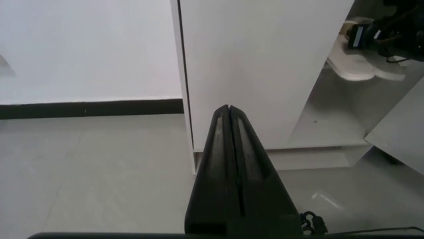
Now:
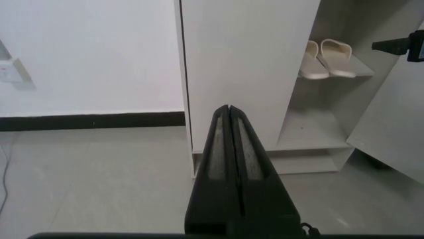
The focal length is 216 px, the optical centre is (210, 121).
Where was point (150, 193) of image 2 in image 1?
[147, 190]
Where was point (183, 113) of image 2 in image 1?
[183, 100]
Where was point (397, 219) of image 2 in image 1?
[412, 221]
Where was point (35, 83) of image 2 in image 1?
[14, 68]
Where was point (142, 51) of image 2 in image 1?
[133, 31]
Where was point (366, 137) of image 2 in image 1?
[389, 136]
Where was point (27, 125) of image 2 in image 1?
[13, 112]
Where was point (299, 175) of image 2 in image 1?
[308, 171]
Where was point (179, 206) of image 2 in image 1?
[179, 205]
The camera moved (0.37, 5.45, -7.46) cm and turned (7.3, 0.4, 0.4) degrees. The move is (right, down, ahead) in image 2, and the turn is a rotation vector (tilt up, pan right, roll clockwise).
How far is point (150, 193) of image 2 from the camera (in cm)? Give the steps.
Same point in image 1: (147, 190)
Lens distortion: small
Corrected for the turn = (147, 190) rotated by (-7.3, -0.4, -0.4) degrees = (143, 222)
Shift in y = 222 - 193 = 29 px
Pixels from centre = 222 - 121 = 101 px
Depth = (focal length * move down - pixels from centre * move ahead) / shift = (216 * 5.45 - 101 * (-7.46)) / 29 = (1177.2 - (-753.46)) / 29 = 1930.66 / 29 = 66.6 cm
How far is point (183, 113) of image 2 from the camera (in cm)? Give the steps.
Same point in image 1: (183, 100)
Lens distortion: small
Corrected for the turn = (183, 100) rotated by (-7.3, -0.4, -0.4) degrees = (182, 128)
Shift in y = 128 - 113 = 15 px
Pixels from centre = 128 - 121 = 7 px
Depth = (focal length * move down - pixels from centre * move ahead) / shift = (216 * 5.45 - 7 * (-7.46)) / 15 = (1177.2 - (-52.22)) / 15 = 1229.42 / 15 = 82.0 cm
